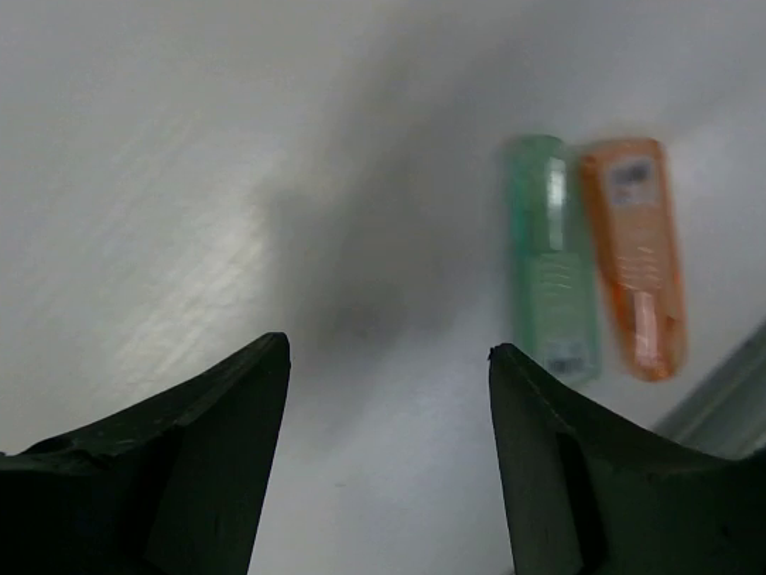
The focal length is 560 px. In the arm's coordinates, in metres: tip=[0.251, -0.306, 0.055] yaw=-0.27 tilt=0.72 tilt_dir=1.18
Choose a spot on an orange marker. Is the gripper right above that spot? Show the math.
Orange marker: pixel (623, 171)
Going straight down, the gripper lands at: (378, 315)
Gap right in the image ≈ 0.078 m
Gap up in the image ≈ 0.049 m
Image right, in the arm's axes = (cos(yaw), sin(yaw)) = (cos(-0.27), sin(-0.27)) = (0.964, -0.267)
Image up, in the arm's axes = (-sin(yaw), cos(yaw)) = (0.267, 0.964)
Move = gap right × image right + gap up × image up = 0.078 × (0.964, -0.267) + 0.049 × (0.267, 0.964) = (0.088, 0.026) m
Goal = tip + move = (0.251, -0.306) + (0.088, 0.026) = (0.339, -0.280) m
Length of the move = √(0.088² + 0.026²) = 0.092 m
Lined up (within 0.02 m)? 0.092 ≥ 0.02, so no
